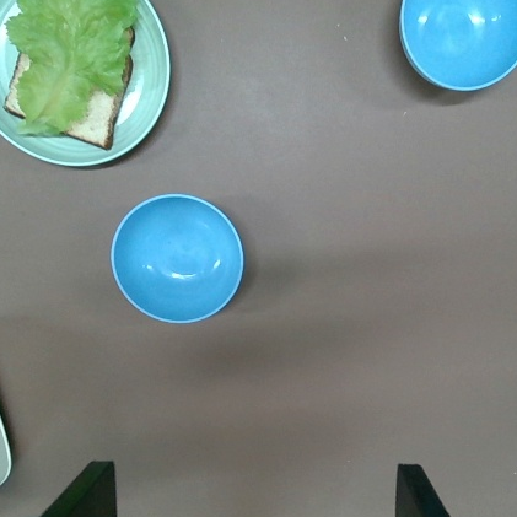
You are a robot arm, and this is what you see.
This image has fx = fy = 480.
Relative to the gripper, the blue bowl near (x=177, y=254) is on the left.
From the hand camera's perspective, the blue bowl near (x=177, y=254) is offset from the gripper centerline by 7.3 cm up.
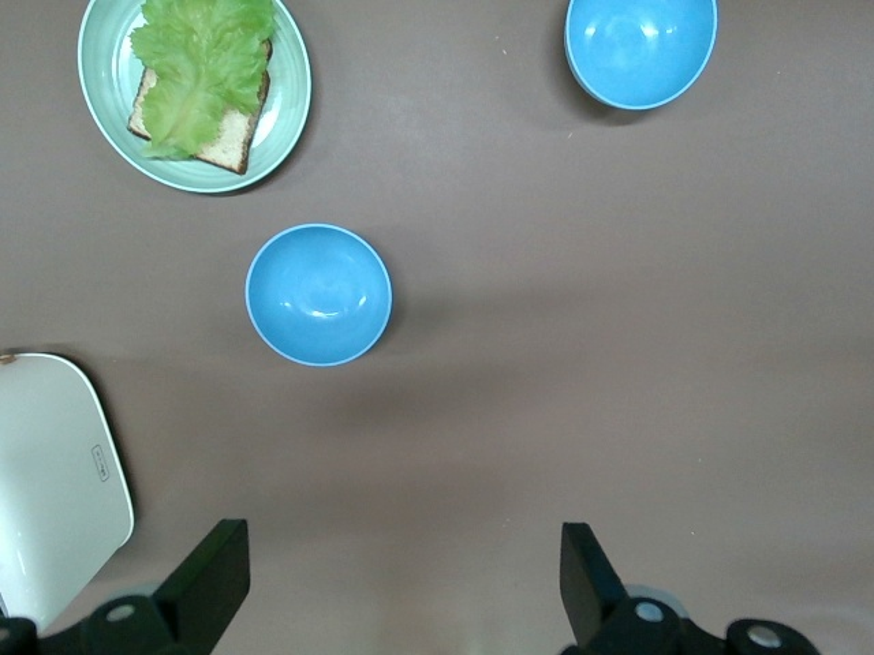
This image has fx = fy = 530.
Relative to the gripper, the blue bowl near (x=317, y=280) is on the left.
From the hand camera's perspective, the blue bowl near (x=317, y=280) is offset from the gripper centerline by 8.3 cm up.
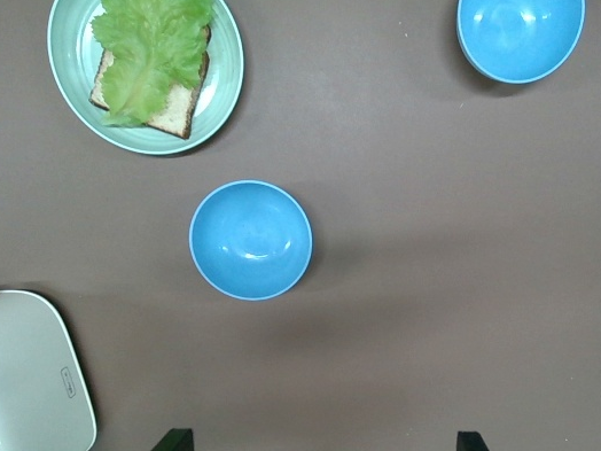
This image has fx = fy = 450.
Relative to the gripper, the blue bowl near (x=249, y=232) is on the left.
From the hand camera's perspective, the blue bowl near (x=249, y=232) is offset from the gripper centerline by 7.7 cm up.
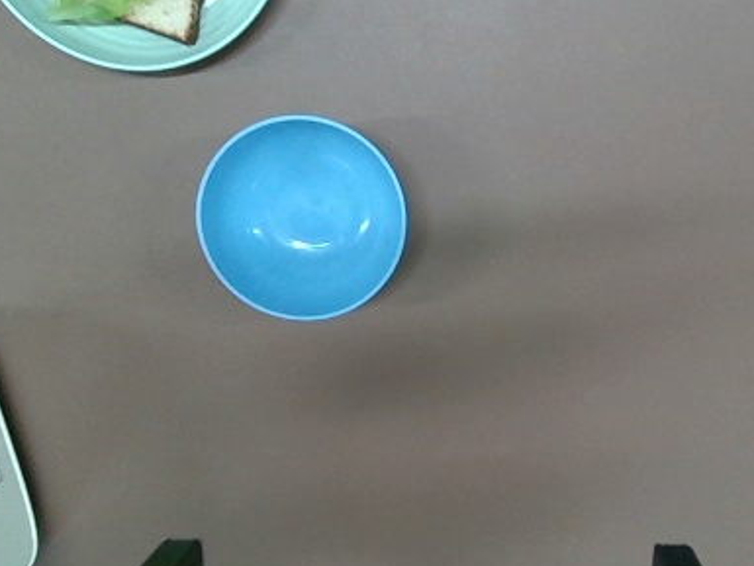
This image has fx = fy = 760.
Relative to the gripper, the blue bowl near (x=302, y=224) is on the left.
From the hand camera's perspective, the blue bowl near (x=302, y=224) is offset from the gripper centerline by 6.4 cm up.
